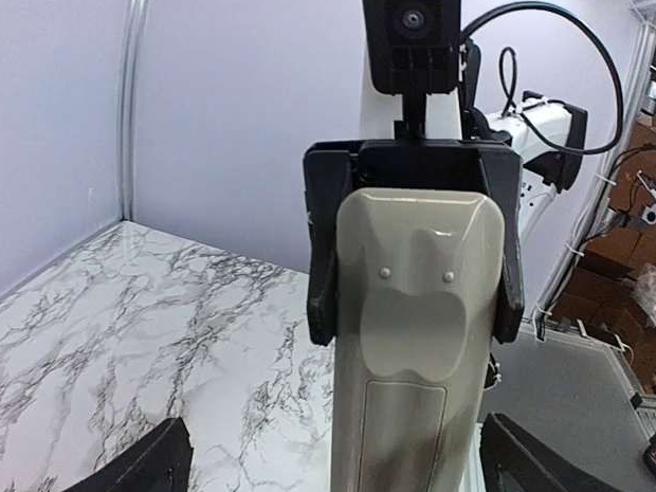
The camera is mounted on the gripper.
Is it the case that the remote control located at (415, 332) is closer to the camera than pixel (251, 132)? Reply YES or NO.

YES

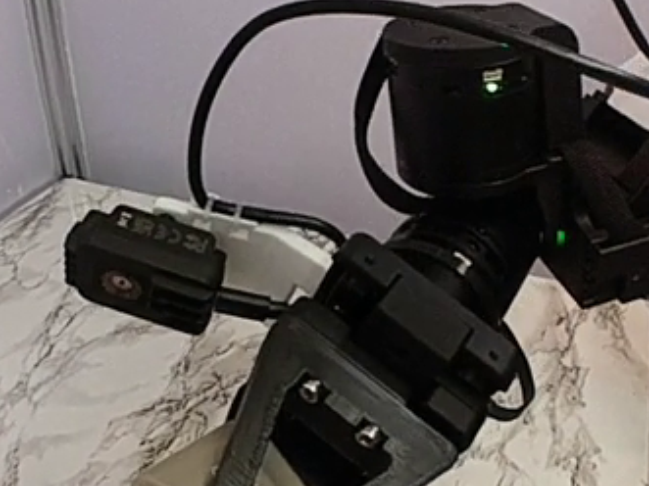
Is it the case that pixel (275, 198) is closer to the camera than pixel (516, 328)? Reply YES or NO.

NO

